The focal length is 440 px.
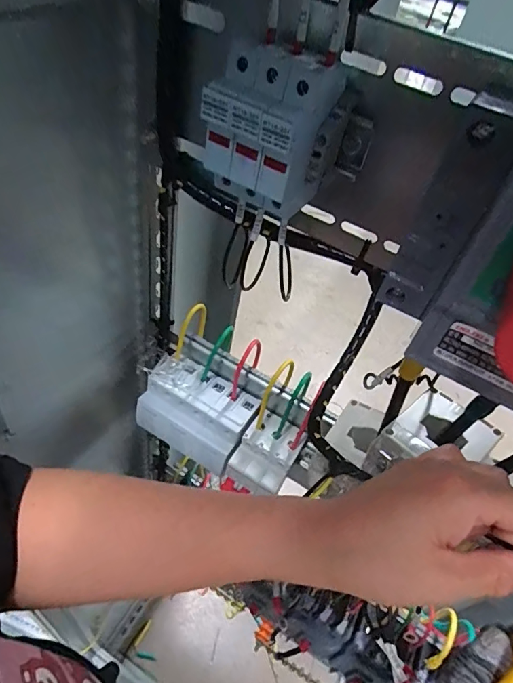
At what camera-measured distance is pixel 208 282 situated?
556 mm

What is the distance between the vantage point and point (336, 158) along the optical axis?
0.859 ft

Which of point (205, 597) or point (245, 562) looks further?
point (205, 597)

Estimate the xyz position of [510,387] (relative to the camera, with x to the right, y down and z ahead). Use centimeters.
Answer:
(12.3, 2.2, 21.3)

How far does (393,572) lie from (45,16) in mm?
342

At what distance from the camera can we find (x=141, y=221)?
0.405m

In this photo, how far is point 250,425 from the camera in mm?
429

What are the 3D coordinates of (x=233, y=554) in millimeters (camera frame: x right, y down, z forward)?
(-12, 115, 237)

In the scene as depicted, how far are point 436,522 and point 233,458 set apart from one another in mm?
236

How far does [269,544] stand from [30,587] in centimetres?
14.8

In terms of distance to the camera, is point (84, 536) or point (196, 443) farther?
point (196, 443)

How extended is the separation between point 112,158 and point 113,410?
0.294m

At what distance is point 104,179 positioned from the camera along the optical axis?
1.172ft

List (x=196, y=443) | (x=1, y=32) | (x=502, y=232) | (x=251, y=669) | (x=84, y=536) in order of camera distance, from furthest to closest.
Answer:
(x=251, y=669)
(x=196, y=443)
(x=84, y=536)
(x=1, y=32)
(x=502, y=232)

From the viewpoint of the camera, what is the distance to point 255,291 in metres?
1.794

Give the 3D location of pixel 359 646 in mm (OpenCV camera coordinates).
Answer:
(132, 388, 559)

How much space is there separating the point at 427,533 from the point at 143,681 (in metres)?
1.088

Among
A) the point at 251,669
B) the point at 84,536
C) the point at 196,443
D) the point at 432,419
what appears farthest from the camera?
the point at 251,669

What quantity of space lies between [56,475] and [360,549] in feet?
0.646

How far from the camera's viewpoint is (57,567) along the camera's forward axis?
26.0 centimetres

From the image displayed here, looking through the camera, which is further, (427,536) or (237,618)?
(237,618)

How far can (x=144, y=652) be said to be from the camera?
111.2 centimetres

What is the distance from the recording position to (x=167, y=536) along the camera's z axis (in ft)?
0.827
